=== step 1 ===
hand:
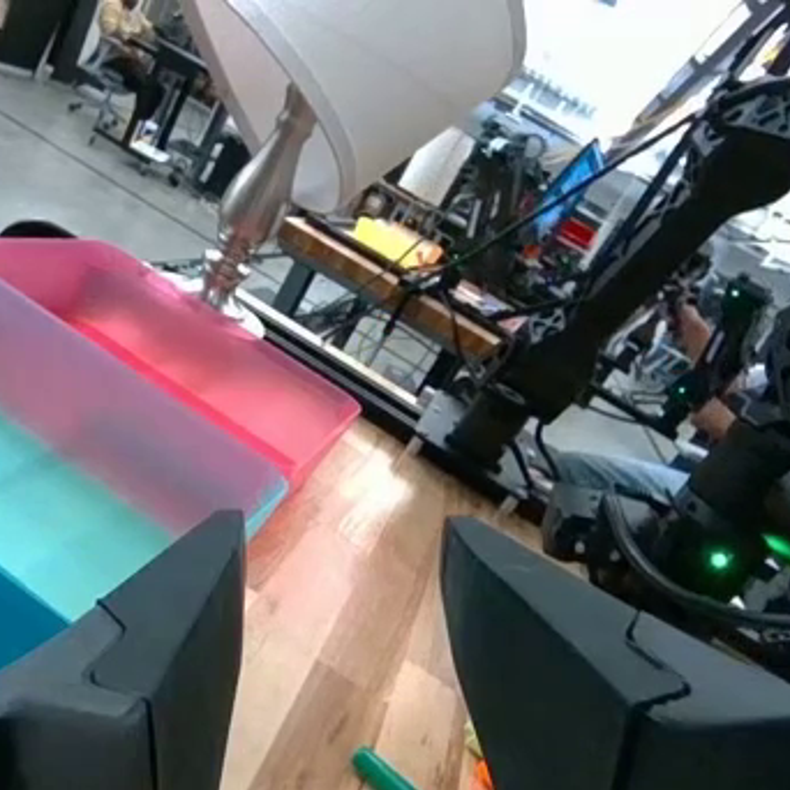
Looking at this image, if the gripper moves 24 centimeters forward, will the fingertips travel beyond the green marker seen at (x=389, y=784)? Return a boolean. true
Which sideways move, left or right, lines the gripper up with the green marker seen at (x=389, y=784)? right
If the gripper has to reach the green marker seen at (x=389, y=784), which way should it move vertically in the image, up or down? down
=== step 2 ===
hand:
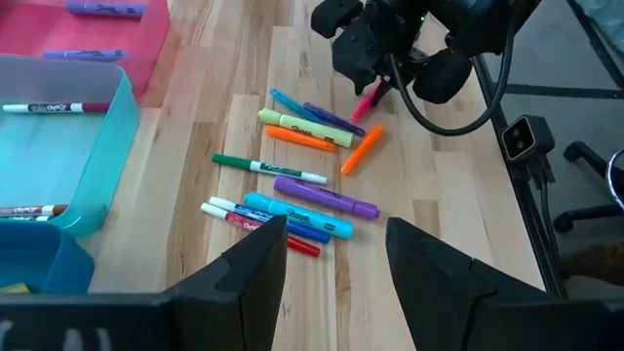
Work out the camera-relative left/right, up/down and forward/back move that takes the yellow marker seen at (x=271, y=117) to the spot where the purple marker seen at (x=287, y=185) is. right: 2.3 centimeters, down: 8.5 centimeters and back: 4.6 centimeters
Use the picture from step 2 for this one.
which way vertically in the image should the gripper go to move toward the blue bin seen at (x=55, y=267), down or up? down
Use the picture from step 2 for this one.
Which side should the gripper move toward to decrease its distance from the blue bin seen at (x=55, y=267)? left
